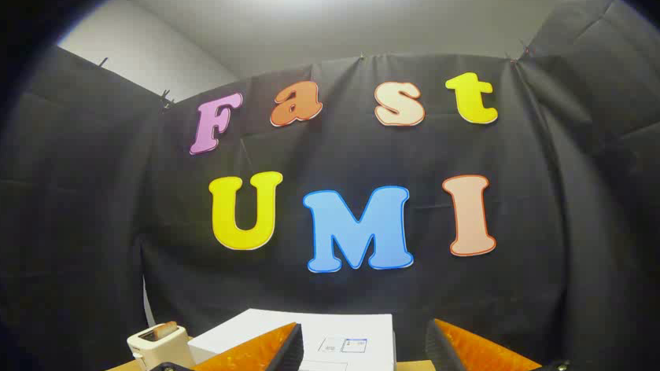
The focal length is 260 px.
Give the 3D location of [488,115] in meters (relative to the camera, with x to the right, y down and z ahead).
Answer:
(0.565, -0.328, 0.799)

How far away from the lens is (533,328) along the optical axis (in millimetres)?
511

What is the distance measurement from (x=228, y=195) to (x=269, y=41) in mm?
1816

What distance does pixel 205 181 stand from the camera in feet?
3.218

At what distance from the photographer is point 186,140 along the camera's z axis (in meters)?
1.075

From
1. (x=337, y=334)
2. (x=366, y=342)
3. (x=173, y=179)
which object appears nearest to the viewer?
(x=366, y=342)

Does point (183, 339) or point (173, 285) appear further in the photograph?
point (173, 285)

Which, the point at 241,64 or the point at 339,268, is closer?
the point at 339,268

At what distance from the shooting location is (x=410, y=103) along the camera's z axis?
87.6cm

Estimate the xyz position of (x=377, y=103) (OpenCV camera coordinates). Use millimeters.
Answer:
(162, -354, 902)

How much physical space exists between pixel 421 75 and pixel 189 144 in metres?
1.043

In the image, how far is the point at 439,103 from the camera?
85.6cm

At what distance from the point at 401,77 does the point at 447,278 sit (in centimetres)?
86.7

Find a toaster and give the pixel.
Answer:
(156, 343)

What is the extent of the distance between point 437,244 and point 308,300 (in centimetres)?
47.1

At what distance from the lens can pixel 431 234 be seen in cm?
73.6

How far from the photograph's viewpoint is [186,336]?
592 mm

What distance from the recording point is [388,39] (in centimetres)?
187.0
